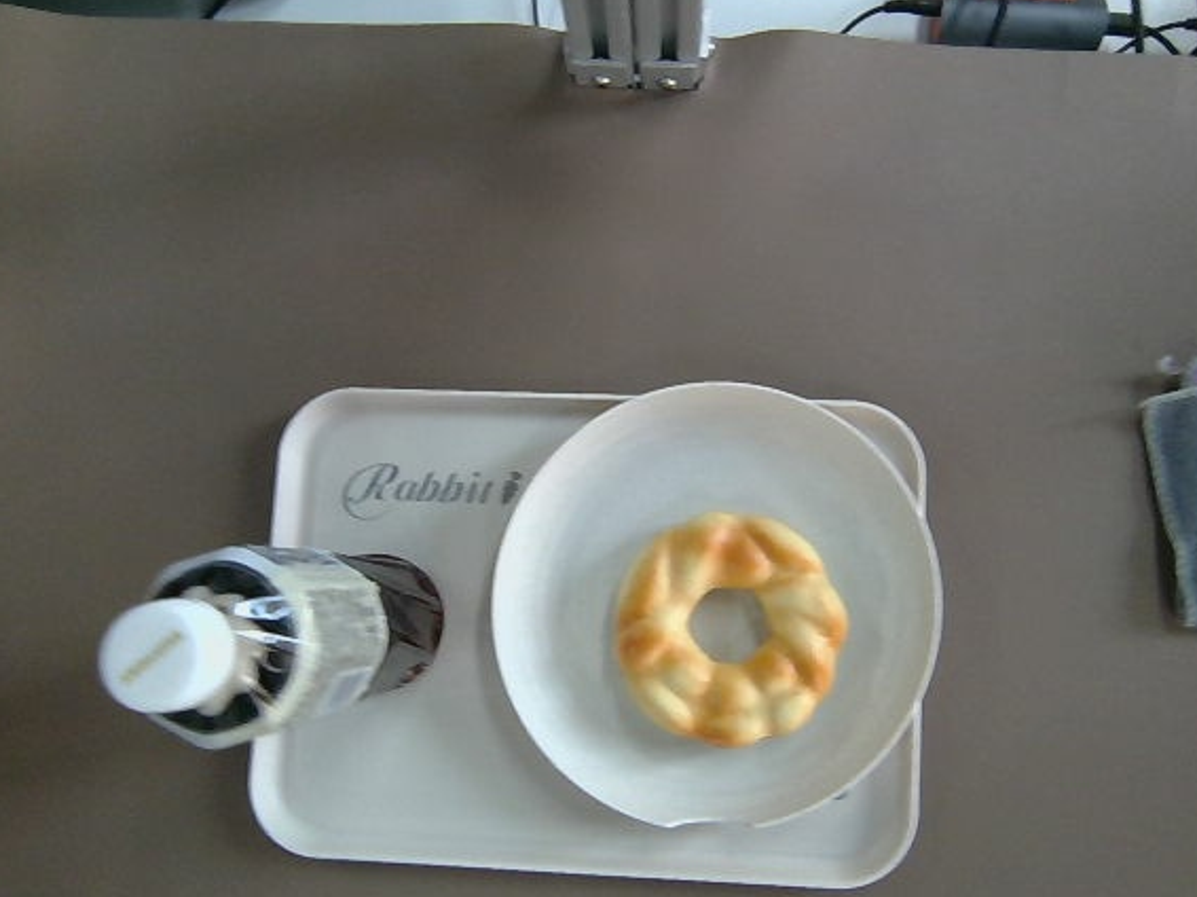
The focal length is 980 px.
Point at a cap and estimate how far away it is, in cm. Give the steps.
Pixel: (166, 656)
Edge pixels: (100, 655), (235, 655)
Apparent size = 235 − 100 = 135 px
Real size ≈ 4.0 cm
Distance = focal length × real size ÷ apparent size = 980 × 4.0 ÷ 135 = 29.0 cm
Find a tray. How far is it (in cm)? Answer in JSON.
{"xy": [430, 775], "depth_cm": 46.3}
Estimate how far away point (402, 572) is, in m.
0.445
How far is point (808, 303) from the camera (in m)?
0.476
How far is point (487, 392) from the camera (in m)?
0.476
